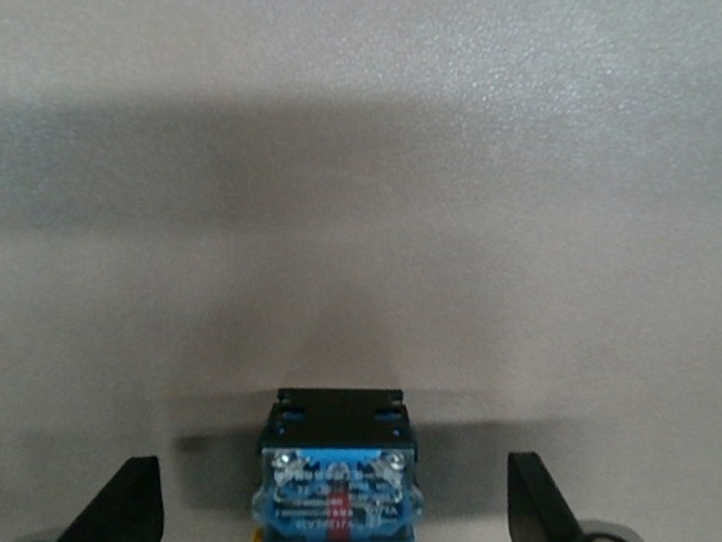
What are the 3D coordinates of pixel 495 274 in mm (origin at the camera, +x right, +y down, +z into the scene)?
(32, 1, 141)

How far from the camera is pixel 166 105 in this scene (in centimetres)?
13.1

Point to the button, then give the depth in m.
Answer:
[338, 512], 0.125 m

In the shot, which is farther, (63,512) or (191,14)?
(63,512)

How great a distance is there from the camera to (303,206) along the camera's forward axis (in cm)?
13.7

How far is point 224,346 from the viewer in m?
0.146

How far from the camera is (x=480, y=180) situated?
13.5 centimetres

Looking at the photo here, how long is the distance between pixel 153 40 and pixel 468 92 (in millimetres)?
70

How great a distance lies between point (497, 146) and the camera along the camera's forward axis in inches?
5.22

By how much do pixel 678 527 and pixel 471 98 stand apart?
0.418 feet

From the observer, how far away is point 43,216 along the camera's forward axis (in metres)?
0.138

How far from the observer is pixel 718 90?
0.129 m

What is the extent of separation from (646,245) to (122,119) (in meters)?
0.125

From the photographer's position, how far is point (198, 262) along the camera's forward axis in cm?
14.0

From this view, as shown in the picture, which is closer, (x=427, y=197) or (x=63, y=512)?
(x=427, y=197)

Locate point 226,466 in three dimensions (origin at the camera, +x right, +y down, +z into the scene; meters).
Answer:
(-0.035, 0.050, 0.154)

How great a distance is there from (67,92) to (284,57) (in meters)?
0.049

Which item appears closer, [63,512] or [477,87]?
[477,87]
